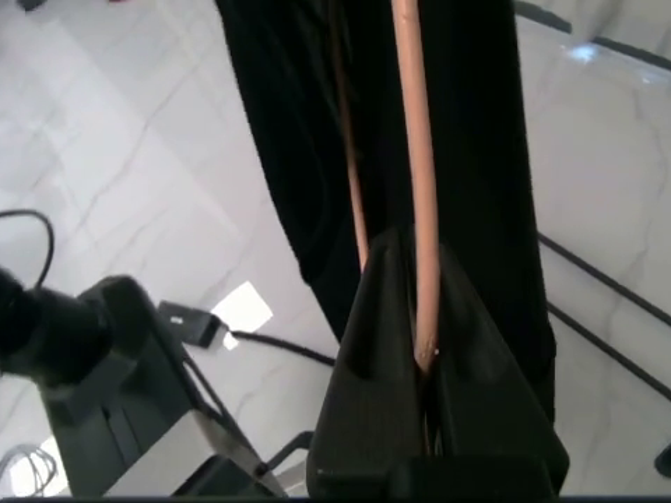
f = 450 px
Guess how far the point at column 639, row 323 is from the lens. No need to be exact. 97 cm
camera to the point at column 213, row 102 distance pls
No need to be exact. 189 cm
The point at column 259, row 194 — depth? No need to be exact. 154 cm
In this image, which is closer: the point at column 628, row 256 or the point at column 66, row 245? the point at column 628, row 256
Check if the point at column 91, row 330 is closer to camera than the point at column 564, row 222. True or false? true
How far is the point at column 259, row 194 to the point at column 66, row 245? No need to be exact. 78 cm
